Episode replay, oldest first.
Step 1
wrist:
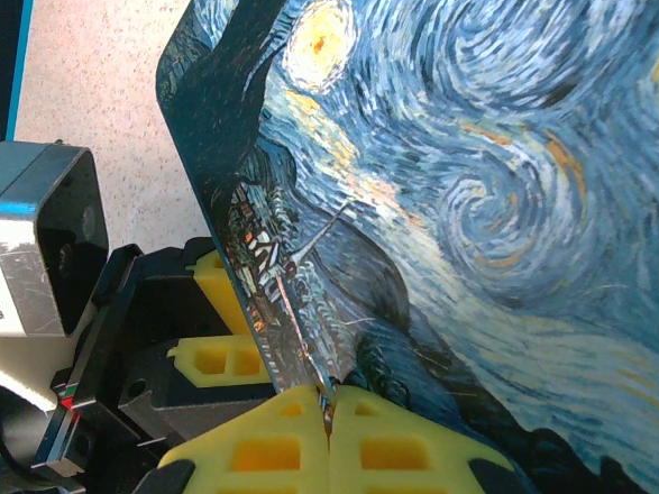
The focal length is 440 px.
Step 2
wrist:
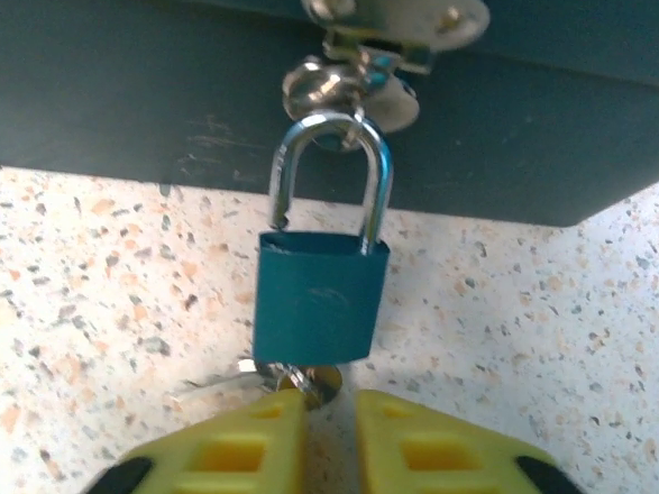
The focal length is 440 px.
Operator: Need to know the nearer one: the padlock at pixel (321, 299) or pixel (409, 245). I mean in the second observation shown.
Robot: padlock at pixel (321, 299)
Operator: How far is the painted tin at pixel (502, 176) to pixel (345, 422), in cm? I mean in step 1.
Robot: 5.0
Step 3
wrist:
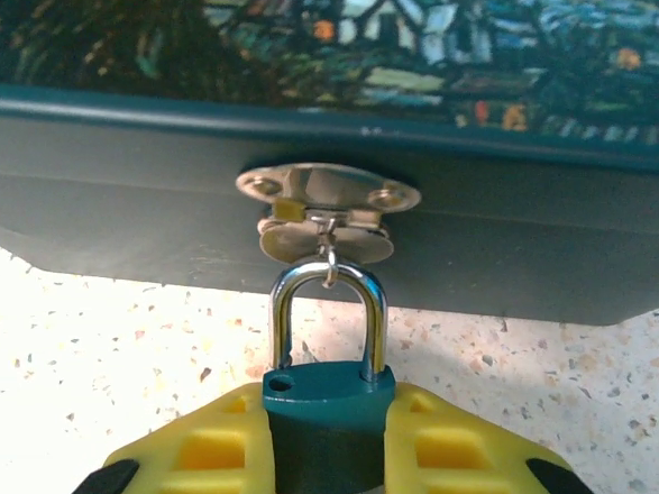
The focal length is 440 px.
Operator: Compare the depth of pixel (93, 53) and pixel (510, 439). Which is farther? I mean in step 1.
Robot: pixel (93, 53)
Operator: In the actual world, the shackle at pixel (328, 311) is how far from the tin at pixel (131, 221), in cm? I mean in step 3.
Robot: 5.4
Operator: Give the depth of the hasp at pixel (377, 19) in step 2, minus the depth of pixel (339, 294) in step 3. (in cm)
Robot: -5.7
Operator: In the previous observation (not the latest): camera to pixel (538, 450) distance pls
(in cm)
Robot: 6.6
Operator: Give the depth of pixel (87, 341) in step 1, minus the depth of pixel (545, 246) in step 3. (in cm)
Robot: 6.6
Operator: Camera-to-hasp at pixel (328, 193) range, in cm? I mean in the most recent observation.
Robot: 6.3
